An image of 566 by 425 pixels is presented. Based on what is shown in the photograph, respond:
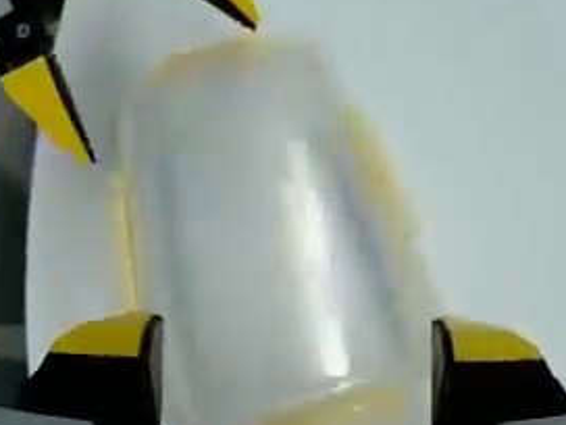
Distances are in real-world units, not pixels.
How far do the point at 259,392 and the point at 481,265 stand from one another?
0.436 feet

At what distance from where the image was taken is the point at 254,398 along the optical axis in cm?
20.7

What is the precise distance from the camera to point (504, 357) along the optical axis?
0.289ft

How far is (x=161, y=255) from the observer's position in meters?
0.24

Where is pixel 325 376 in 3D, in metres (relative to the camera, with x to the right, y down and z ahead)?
(0.021, 0.082, 0.209)

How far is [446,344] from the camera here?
0.10 metres

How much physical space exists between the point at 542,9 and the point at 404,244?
24.4cm

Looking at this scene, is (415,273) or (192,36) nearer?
(415,273)

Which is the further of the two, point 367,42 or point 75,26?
point 75,26

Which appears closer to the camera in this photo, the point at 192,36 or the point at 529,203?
the point at 529,203

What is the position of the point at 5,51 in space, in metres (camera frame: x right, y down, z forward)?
(-0.109, -0.057, 0.139)

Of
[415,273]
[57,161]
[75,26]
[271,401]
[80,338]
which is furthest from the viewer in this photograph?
[75,26]

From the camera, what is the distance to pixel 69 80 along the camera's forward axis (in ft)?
1.03

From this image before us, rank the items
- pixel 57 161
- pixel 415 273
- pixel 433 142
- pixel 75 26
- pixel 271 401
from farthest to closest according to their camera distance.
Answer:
pixel 75 26
pixel 57 161
pixel 433 142
pixel 415 273
pixel 271 401

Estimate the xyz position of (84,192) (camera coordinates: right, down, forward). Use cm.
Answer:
(-12.9, -0.9, 26.9)

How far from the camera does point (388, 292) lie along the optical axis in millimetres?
224

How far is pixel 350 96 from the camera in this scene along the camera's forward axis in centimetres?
27.6

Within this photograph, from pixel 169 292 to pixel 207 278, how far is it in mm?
23

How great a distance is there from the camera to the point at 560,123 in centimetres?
25.0

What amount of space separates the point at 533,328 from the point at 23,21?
0.28m

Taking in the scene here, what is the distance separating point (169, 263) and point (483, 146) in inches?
7.81

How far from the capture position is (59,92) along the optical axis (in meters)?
0.15
